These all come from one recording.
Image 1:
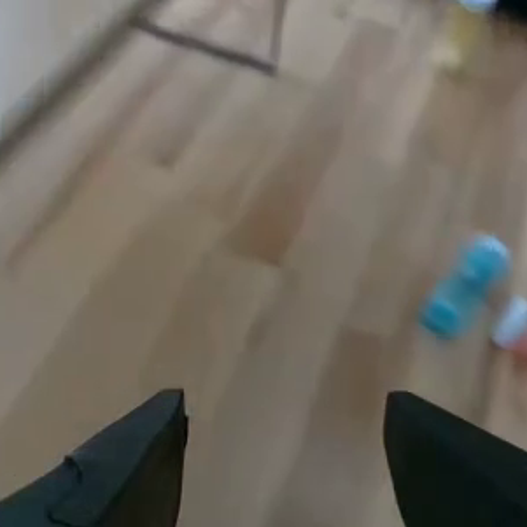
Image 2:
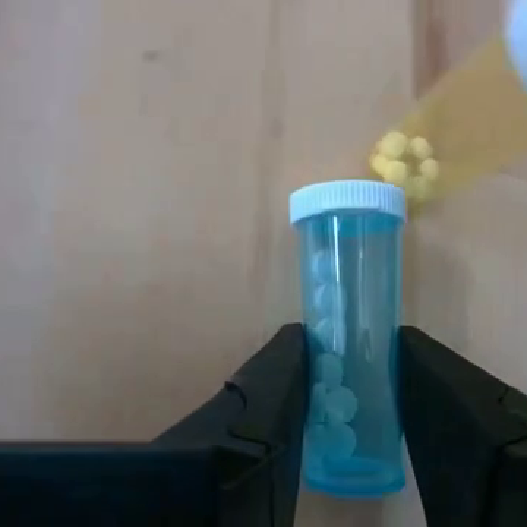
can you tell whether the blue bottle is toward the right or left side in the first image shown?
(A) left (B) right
(B) right
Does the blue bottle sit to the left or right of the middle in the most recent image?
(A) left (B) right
(B) right
